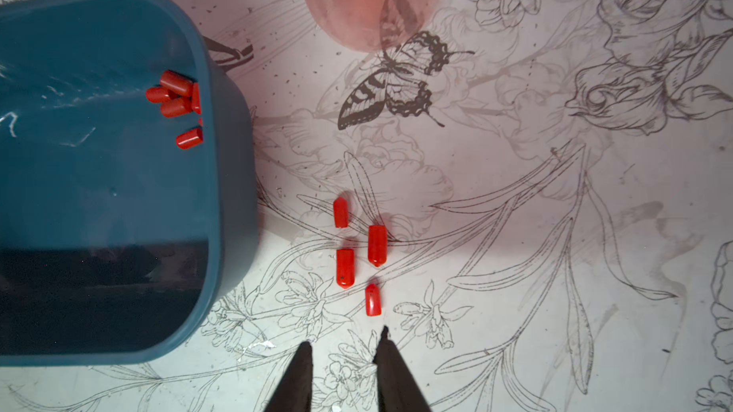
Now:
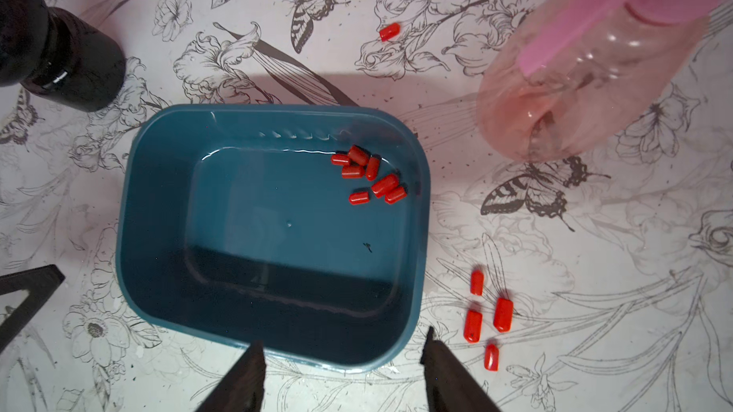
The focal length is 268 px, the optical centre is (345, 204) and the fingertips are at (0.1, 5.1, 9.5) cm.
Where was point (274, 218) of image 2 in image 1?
[96, 190]
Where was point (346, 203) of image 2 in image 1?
[176, 149]
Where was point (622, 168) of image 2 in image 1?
[485, 38]
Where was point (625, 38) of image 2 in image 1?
out of view
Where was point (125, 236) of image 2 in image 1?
out of view
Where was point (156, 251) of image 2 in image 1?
out of view
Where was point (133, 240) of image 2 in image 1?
out of view
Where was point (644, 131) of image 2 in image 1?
out of view
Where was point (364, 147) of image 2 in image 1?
[181, 72]
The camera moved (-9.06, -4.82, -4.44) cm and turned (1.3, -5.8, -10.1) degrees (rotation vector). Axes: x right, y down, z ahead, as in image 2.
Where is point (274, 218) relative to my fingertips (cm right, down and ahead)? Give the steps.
Match in image 1: (96, 190)
Lens distortion: small
With the camera's turn undone = (96, 190) rotated by (-1.3, 5.8, 10.1) degrees = (148, 159)
Parallax in x = 148 - 274 = -126 px
Pixels from centre = 148 - 345 = -197 px
Depth = (focal length * move right - pixels from centre * move ahead) / parallax = (268 * (-9.06) - (-197) * (-4.44)) / (-126) = (-2428.08 - 874.68) / (-126) = -3302.76 / (-126) = 26.2 cm
Right of the camera ~ -7.0 cm
Down from the camera ~ 1.2 cm
Offset = (right, down, depth) - fingertips = (-7.0, 1.2, 26.2) - (0.1, 5.1, 9.5) = (-7.1, -3.9, 16.7) cm
Between the fingers? no
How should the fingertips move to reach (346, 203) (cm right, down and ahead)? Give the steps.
Match in image 1: (176, 149)
Lens distortion: small
With the camera's turn undone = (176, 149) rotated by (-1.3, 5.8, 10.1) degrees = (223, 133)
Parallax in x = 223 - 346 = -123 px
Pixels from centre = 223 - 345 = -122 px
Depth = (focal length * move right - pixels from centre * move ahead) / parallax = (268 * (-9.06) - (-122) * (-4.44)) / (-123) = (-2428.08 - 541.68) / (-123) = -2969.76 / (-123) = 24.1 cm
Right of the camera = (x - centre x) * depth / focal length = (346 - 345) * 24.1 / 268 = 0.1 cm
Down from the camera = (y - centre y) * depth / focal length = (203 - 204) * 24.1 / 268 = -0.1 cm
Offset = (right, down, depth) - fingertips = (0.1, -0.1, 24.1) - (0.1, 5.1, 9.5) = (0.0, -5.2, 14.6) cm
Between the fingers? no
